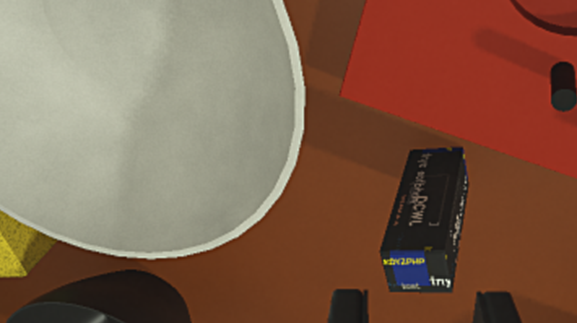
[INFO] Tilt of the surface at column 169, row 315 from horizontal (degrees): 62 degrees
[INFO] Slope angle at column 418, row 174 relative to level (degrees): 90 degrees
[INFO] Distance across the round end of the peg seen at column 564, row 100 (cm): 0.8 cm
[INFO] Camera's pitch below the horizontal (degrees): 52 degrees
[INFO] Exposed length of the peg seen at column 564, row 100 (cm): 2.0 cm
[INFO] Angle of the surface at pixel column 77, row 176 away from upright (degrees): 39 degrees
